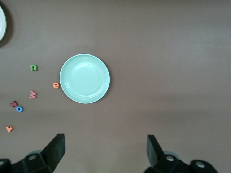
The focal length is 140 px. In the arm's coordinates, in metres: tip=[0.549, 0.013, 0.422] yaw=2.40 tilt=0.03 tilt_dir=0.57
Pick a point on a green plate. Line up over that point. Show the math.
Green plate: pixel (84, 78)
Where the gripper would land: (113, 87)
Offset right in the picture ≈ -0.118 m
Offset up in the picture ≈ 0.037 m
Picture right, in the arm's axes = (cos(yaw), sin(yaw)) = (cos(2.40), sin(2.40)) = (-0.737, 0.675)
Picture up, in the arm's axes = (-sin(yaw), cos(yaw)) = (-0.675, -0.737)
Move = offset right × picture right + offset up × picture up = -0.118 × (-0.737, 0.675) + 0.037 × (-0.675, -0.737) = (0.062, -0.107) m
New position = tip + move = (0.549, 0.013) + (0.062, -0.107) = (0.611, -0.094) m
Length of the move = √(0.062² + (-0.107)²) = 0.124 m
Lined up before the move (within 0.02 m)? 0.124 ≥ 0.02, so no
